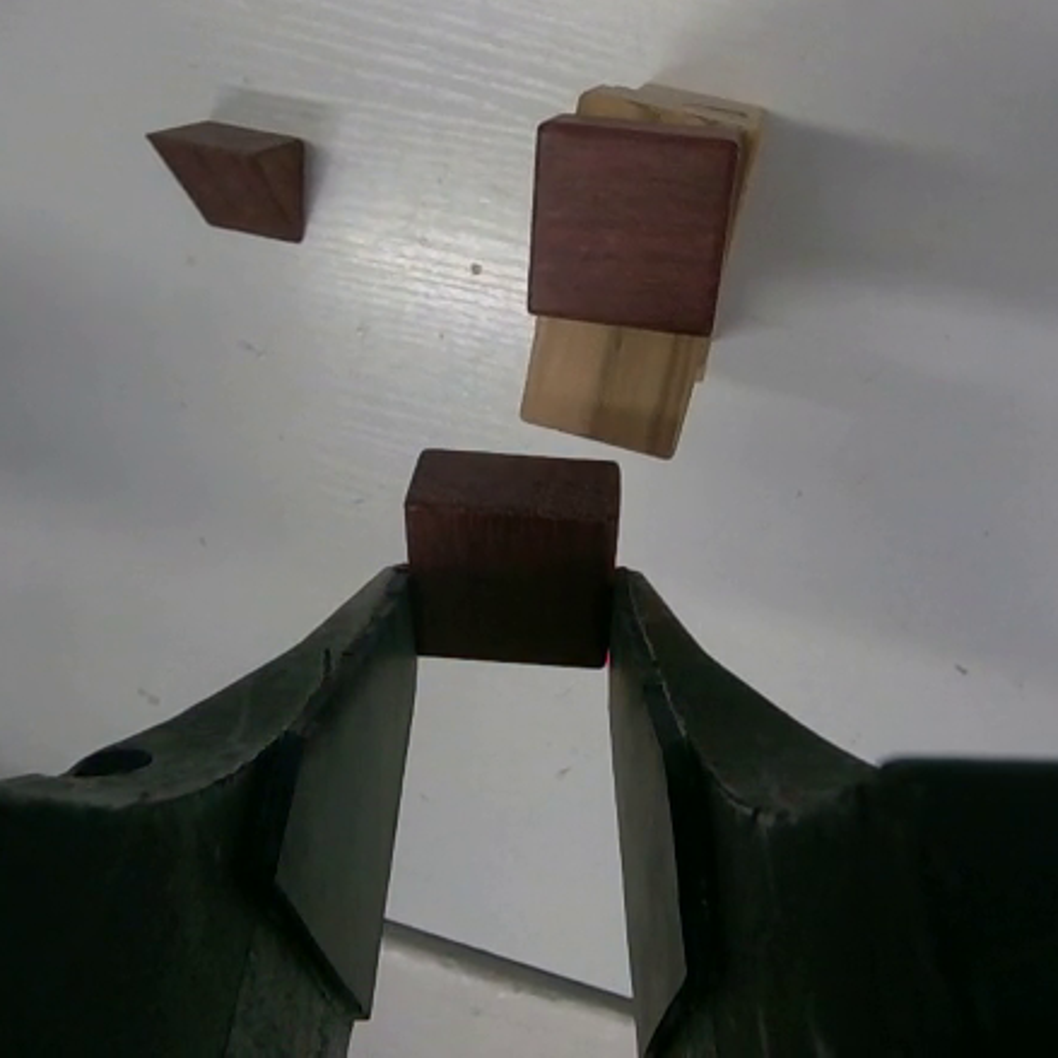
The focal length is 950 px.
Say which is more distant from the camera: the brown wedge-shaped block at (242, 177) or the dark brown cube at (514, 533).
the brown wedge-shaped block
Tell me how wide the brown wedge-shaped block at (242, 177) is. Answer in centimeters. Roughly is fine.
approximately 3 cm
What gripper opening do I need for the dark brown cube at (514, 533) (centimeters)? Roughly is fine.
approximately 3 cm
